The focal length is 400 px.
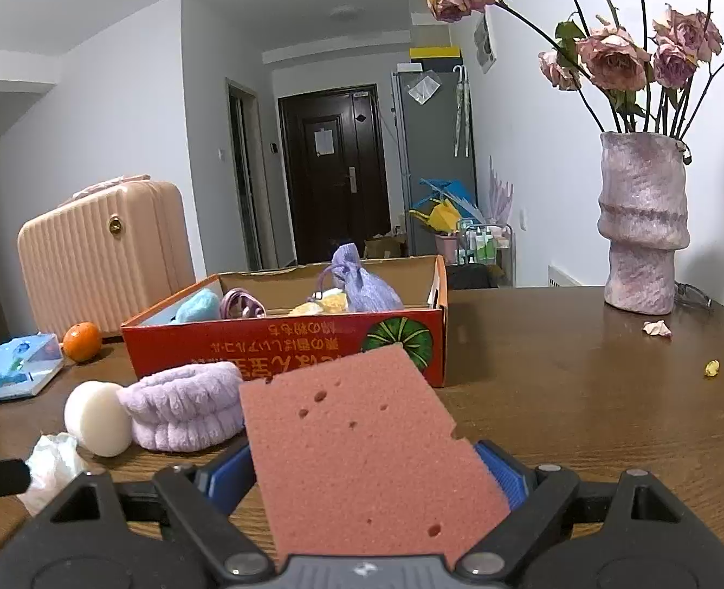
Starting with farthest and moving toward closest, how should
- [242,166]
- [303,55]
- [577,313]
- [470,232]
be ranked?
[303,55] > [242,166] > [470,232] > [577,313]

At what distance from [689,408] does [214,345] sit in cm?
41.8

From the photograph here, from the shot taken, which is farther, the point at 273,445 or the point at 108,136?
the point at 108,136

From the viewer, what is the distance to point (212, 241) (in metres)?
2.909

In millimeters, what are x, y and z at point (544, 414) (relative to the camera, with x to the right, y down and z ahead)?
(137, 86, 270)

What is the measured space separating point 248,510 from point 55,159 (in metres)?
3.710

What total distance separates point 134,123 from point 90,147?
0.463 meters

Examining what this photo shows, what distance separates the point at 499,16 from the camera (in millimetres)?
1512

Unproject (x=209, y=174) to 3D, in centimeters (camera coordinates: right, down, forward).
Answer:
(-116.5, -95.4, 288.9)

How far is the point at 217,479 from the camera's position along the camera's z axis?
0.313 feet

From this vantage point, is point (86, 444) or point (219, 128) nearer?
point (86, 444)

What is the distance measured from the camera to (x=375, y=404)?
0.127m

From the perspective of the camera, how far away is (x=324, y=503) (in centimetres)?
9.6

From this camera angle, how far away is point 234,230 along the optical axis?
334.7 cm

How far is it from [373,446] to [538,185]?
161.9cm

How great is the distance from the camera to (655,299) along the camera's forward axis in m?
0.428

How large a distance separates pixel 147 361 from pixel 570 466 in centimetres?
38.9

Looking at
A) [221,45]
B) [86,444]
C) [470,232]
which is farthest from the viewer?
[221,45]

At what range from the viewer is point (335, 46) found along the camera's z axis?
12.898 feet

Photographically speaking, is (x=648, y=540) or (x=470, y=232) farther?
(x=470, y=232)

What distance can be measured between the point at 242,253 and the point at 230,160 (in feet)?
2.768

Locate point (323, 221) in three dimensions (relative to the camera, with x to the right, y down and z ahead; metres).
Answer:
(-0.466, -0.888, 4.836)

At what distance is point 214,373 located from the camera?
276 mm
